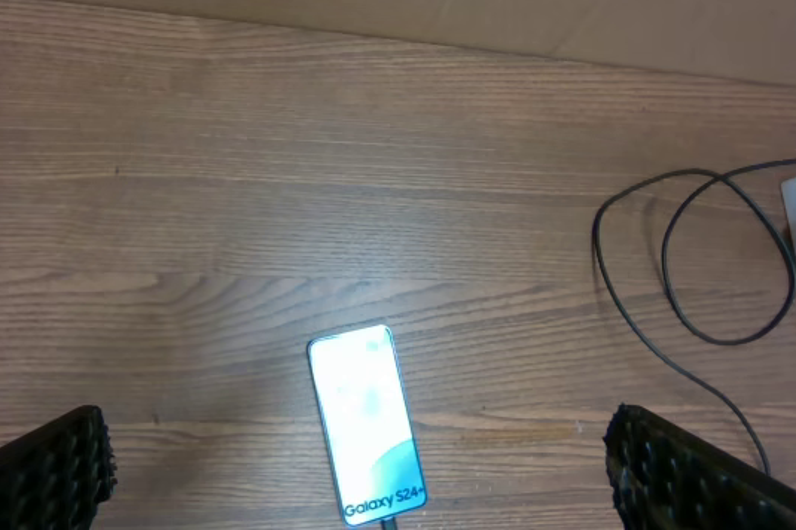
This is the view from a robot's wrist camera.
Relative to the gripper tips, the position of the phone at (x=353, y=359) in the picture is higher.
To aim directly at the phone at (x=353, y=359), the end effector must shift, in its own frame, down.
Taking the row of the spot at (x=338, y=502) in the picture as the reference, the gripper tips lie above it.
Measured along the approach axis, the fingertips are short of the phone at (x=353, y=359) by 0.274 m.
